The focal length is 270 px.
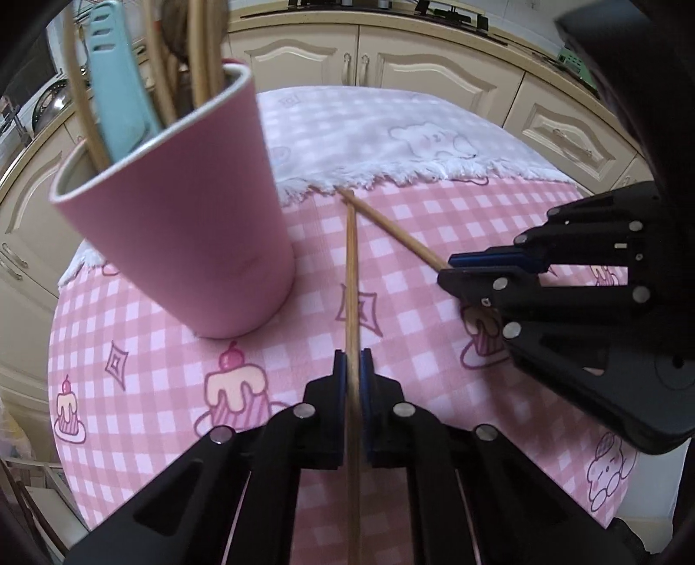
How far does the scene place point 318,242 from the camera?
0.526 ft

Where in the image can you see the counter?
(499,56)

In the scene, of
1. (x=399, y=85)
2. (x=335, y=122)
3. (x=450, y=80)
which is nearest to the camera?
(x=335, y=122)

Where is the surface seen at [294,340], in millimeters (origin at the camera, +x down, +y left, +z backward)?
(26, 29, -134)

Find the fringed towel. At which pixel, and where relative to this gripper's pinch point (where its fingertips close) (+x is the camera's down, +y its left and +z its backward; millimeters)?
(391, 139), offset (-170, -37, -79)

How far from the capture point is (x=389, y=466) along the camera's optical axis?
0.068 m

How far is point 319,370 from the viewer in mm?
128

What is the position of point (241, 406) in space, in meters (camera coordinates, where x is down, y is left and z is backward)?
(0.058, 0.055, -0.117)

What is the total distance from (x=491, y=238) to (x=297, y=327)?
0.143 meters

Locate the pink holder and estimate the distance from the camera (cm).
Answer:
(187, 226), 6.3 cm

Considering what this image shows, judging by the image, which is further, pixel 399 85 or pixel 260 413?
pixel 399 85

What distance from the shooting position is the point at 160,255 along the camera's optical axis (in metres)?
0.065

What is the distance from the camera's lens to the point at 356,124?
21.9cm

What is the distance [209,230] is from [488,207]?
193 mm

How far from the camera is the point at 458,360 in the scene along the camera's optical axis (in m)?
0.132

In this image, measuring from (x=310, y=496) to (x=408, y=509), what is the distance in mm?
49

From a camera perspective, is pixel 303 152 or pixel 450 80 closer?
pixel 303 152

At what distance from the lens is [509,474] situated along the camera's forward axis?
2.04 inches

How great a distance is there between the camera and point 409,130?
219 millimetres

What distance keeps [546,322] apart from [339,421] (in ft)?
0.271
